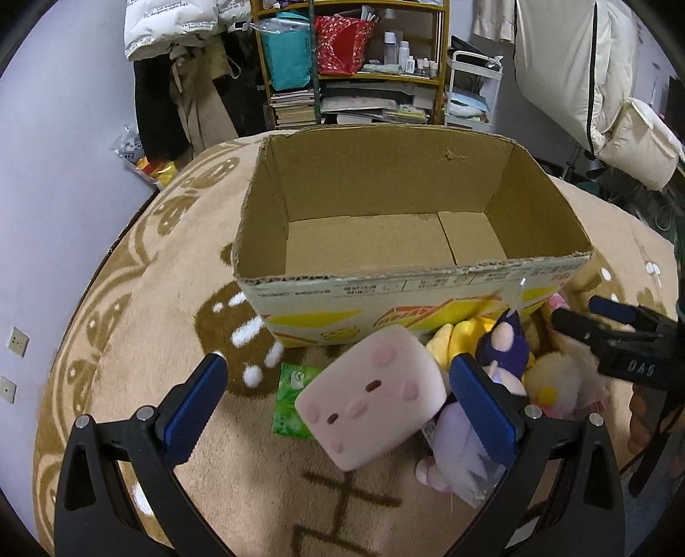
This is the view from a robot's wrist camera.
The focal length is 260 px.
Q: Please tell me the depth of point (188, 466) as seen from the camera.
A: 15.0 cm.
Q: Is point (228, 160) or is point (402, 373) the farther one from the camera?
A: Point (228, 160), by depth.
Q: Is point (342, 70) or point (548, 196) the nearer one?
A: Point (548, 196) is closer.
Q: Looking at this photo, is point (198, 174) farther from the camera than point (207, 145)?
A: No.
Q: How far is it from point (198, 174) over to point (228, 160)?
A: 6.2 cm
